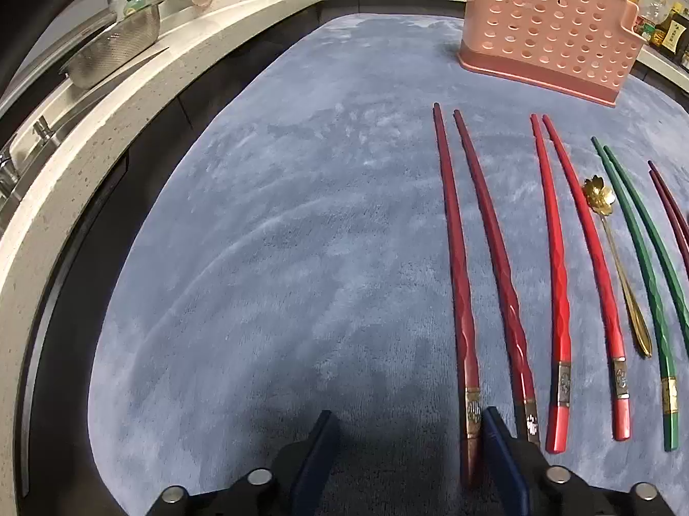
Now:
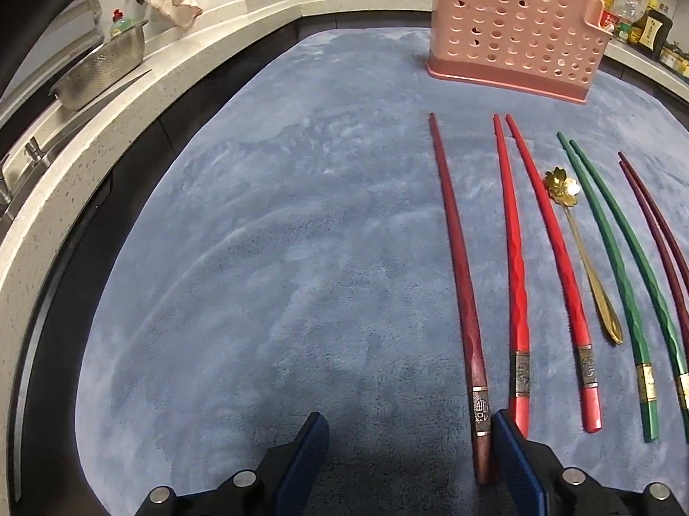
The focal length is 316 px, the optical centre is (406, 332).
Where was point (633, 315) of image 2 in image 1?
[661, 329]
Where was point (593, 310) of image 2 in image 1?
[627, 322]
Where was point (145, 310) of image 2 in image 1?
[167, 300]
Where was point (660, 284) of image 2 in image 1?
[685, 299]
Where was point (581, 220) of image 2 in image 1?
[616, 230]
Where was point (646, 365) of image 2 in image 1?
[670, 378]
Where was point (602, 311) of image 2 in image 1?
[635, 323]
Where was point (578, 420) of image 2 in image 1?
[608, 428]
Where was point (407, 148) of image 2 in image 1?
[448, 143]
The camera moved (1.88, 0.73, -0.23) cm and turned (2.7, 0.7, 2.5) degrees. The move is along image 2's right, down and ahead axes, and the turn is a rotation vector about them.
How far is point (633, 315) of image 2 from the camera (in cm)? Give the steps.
Match in image 1: (661, 329)
Lens distortion: too large to triangulate
Depth ~ 13.8 cm
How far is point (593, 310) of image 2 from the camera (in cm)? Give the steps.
Match in image 1: (627, 322)
Lens distortion: too large to triangulate
Depth ~ 14.2 cm
